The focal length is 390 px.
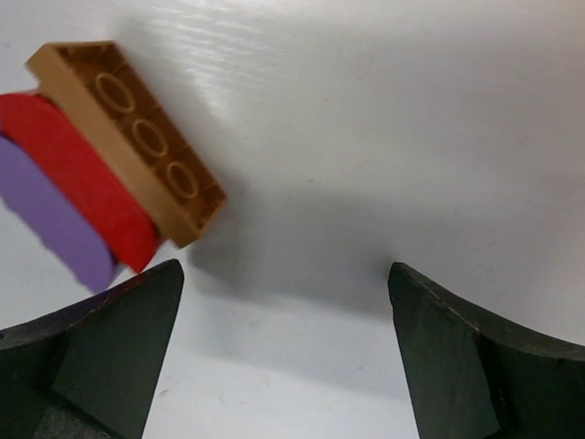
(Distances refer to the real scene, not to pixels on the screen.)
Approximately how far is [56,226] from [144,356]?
0.160 ft

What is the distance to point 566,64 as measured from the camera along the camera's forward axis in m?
0.11

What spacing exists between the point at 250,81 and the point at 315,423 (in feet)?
0.53

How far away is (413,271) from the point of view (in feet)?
0.43

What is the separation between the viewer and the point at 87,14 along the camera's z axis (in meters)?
0.12

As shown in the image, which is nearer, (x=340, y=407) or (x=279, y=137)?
(x=279, y=137)

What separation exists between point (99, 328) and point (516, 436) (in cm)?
8.8

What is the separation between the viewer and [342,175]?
13.5 centimetres

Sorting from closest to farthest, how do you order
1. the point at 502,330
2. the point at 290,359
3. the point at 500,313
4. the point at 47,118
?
the point at 502,330, the point at 47,118, the point at 500,313, the point at 290,359

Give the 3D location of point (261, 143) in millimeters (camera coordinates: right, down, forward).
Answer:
(-11, -26, 134)

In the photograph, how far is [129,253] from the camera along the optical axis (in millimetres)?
122

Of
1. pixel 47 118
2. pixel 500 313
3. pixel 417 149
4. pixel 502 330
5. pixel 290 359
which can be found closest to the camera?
pixel 502 330

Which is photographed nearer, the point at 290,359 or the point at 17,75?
the point at 17,75

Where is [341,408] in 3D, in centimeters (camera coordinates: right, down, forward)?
(2.3, 9.0, 18.6)

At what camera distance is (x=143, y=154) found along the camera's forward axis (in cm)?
11.4

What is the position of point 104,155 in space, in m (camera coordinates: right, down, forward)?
(-0.052, -0.018, 0.109)

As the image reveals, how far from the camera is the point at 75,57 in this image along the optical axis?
10.8cm

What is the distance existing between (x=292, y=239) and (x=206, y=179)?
0.127 feet

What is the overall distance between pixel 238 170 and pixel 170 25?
0.05 m

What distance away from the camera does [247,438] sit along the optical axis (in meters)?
0.20

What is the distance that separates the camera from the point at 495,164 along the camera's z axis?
0.13 metres

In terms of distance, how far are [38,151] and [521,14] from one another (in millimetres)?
142

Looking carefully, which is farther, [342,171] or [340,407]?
[340,407]
